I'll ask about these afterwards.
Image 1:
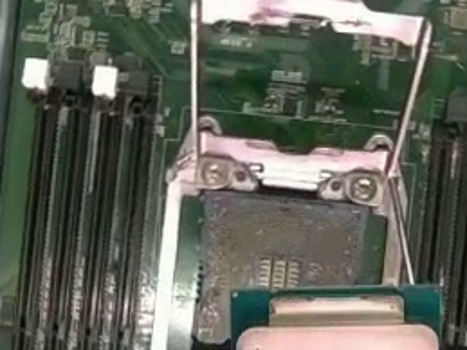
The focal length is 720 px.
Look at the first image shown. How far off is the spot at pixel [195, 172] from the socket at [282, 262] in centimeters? Just about 3.9 centimeters.
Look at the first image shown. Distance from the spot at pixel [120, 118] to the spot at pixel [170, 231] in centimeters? approx 3.9 centimeters
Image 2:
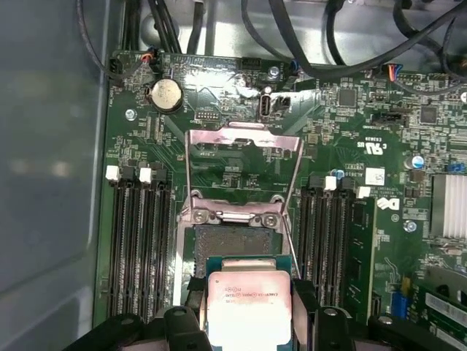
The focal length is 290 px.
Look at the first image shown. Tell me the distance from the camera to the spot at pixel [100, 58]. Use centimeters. About 22.7 centimeters from the camera.
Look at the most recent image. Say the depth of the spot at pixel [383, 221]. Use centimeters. The camera is 19.8 centimeters from the spot at pixel [383, 221].
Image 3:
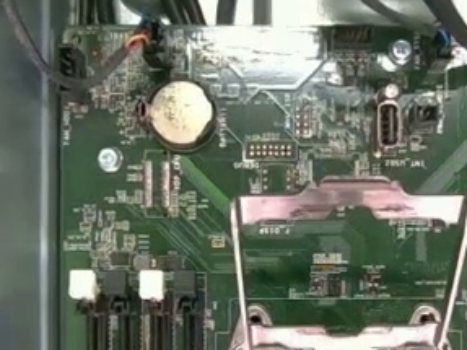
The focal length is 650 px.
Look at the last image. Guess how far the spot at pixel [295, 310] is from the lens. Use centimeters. Depth: 20.7 centimeters.
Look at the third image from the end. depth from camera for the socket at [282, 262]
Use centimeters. About 22.9 centimeters from the camera.
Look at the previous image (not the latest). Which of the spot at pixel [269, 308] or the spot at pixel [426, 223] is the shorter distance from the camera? That would be the spot at pixel [269, 308].
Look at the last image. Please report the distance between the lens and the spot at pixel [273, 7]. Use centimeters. Roughly 23.7 centimeters from the viewpoint.
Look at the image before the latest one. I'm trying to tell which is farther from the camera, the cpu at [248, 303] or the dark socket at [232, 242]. The dark socket.
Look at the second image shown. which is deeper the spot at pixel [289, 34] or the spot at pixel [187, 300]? The more distant is the spot at pixel [289, 34].
